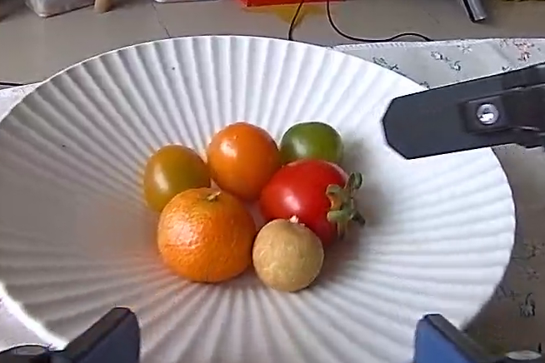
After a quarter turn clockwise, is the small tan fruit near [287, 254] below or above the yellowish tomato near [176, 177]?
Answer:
below
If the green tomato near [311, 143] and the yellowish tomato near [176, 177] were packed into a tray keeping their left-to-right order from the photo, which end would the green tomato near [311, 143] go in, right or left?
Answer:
right
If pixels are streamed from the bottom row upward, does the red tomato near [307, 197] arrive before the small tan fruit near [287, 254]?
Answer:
no
